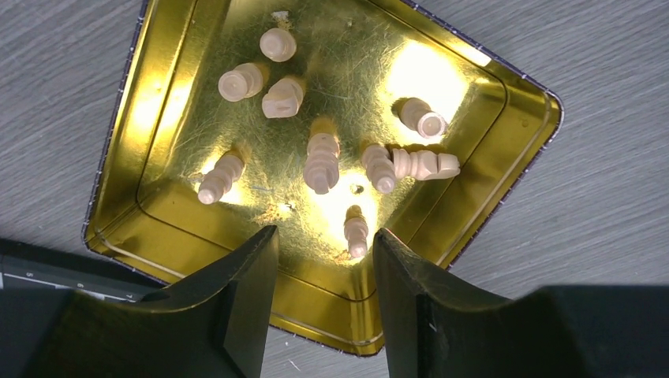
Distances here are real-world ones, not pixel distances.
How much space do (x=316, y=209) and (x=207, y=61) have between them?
10.4cm

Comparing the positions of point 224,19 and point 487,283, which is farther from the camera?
point 487,283

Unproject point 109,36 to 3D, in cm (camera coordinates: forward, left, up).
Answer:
(17.7, 11.6, 8.2)

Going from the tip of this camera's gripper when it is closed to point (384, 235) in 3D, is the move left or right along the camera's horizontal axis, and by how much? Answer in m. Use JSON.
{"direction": "right", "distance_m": 0.023}

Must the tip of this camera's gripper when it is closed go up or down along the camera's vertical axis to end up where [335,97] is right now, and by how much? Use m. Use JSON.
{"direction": "up", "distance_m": 0.071}

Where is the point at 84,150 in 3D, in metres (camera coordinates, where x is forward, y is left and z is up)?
(0.203, 0.148, 0.025)

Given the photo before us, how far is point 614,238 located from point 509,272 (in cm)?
7.1

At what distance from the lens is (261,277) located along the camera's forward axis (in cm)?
11.1

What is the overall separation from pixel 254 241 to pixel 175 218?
11.9 centimetres

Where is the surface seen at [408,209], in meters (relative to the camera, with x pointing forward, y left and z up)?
(0.216, -0.049, -0.010)

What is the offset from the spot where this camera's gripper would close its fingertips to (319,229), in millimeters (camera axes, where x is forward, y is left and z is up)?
(72, 4, -6)

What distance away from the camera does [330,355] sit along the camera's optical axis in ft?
0.893

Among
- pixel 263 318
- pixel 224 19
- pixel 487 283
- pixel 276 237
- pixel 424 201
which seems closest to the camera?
pixel 263 318

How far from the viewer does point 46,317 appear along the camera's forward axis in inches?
1.28

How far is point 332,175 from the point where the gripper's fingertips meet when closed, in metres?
0.029

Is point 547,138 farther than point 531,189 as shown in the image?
No

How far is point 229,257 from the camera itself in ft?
0.344

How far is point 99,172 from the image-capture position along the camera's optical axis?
5.90 inches

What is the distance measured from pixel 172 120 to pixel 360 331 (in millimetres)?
168

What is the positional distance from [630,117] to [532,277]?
0.387ft

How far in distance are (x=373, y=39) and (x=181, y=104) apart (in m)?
0.110

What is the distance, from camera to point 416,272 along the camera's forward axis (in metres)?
0.091

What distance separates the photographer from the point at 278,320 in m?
0.191

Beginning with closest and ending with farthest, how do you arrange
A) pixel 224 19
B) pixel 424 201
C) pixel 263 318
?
pixel 263 318 < pixel 224 19 < pixel 424 201

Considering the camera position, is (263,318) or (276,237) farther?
(276,237)

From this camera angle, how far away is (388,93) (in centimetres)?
18.6

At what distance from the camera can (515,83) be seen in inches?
6.17
